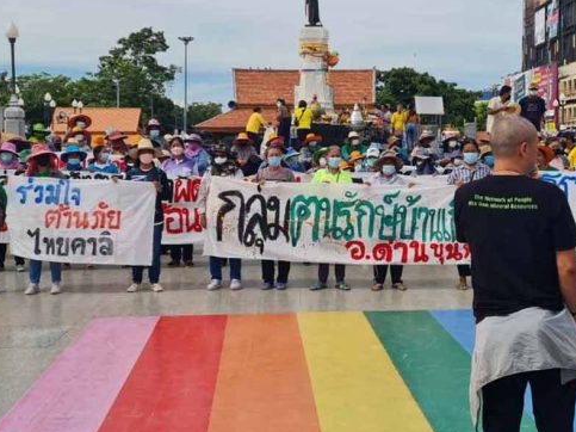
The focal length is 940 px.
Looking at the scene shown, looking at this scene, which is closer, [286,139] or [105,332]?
[105,332]

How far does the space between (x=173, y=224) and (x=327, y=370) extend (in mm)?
5944

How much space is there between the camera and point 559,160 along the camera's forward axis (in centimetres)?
1335

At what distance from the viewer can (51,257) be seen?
11733 mm

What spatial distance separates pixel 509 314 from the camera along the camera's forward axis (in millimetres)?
4152

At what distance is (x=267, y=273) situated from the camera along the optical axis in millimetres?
12035

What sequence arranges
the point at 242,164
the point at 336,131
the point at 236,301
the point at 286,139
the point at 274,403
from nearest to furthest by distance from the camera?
the point at 274,403, the point at 236,301, the point at 242,164, the point at 286,139, the point at 336,131

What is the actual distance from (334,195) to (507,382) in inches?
305

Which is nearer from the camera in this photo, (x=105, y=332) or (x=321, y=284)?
(x=105, y=332)

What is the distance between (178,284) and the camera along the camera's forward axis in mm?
12313

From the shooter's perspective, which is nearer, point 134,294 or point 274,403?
point 274,403

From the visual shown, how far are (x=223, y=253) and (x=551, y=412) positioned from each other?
310 inches

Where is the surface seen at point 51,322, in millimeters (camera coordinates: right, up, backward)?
(-2430, -1099, -9739)

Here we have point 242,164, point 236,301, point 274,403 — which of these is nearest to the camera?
point 274,403

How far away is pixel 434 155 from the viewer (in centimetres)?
1969

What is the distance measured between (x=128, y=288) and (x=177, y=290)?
62cm

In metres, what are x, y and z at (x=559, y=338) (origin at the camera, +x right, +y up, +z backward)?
(1.19, -0.54, -4.07)

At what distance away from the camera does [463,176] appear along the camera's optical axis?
38.9 ft

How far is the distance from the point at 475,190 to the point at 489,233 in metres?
0.21

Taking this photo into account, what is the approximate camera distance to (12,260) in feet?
49.2

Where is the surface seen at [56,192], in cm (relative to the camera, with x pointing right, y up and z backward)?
(-290, 29, -1184)

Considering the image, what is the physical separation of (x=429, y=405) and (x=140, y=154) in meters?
6.52

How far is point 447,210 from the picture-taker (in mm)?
11739
